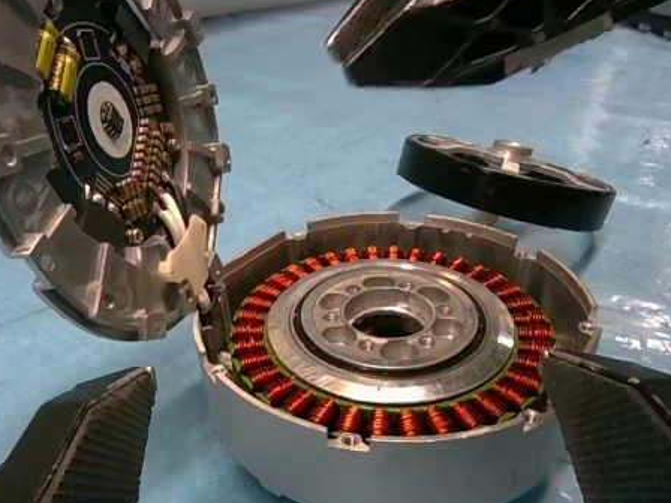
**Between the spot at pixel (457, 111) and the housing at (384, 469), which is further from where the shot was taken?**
the spot at pixel (457, 111)

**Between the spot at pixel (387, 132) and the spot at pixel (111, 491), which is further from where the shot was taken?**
the spot at pixel (387, 132)

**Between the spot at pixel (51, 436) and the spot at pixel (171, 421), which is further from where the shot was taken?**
the spot at pixel (171, 421)

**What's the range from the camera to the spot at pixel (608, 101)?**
about 42.9 centimeters

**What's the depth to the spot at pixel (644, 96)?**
about 43.9 centimeters

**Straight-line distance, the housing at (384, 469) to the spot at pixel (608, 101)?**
about 39.6 centimeters

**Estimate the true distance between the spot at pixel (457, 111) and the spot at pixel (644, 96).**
about 13.9 centimeters

